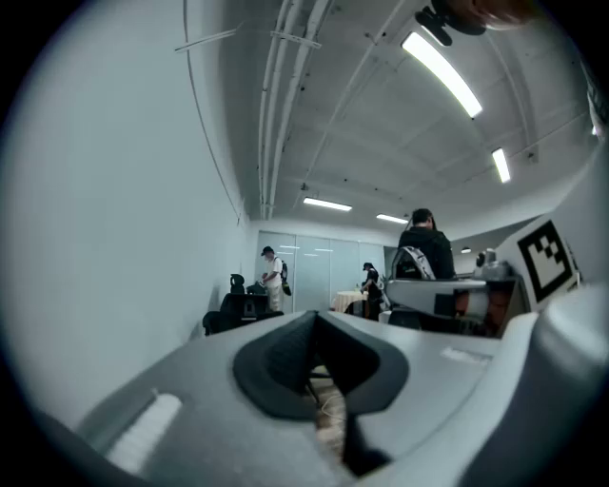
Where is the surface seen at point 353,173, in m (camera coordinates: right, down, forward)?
(1.130, -1.700, 3.268)

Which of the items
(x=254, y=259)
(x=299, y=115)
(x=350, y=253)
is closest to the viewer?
(x=299, y=115)

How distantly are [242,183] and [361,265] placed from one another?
402.9 cm

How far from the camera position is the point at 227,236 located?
1.884 m

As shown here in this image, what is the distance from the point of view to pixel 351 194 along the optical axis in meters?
3.941

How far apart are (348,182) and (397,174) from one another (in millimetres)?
1281

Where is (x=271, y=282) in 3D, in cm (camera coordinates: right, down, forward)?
(-73.6, 81.6, 282.4)

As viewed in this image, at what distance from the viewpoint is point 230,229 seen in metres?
2.000

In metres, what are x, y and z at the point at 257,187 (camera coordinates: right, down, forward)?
(-1.238, -1.340, 3.303)

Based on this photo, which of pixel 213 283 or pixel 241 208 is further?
pixel 241 208

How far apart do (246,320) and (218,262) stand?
1108 mm

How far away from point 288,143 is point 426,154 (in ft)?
9.712

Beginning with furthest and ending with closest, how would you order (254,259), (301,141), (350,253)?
(350,253) > (254,259) > (301,141)

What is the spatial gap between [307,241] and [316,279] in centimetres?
109.8

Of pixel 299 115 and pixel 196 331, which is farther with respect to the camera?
pixel 299 115

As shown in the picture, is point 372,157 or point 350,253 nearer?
point 372,157

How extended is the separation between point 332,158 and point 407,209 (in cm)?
361.1

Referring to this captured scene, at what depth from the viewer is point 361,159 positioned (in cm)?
279.1

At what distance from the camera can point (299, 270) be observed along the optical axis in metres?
3.822

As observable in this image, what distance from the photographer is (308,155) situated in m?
2.782

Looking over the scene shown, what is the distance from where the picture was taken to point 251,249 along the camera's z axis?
3477 millimetres

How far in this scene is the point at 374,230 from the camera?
481.9cm

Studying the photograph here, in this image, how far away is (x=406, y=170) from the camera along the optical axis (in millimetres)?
2916
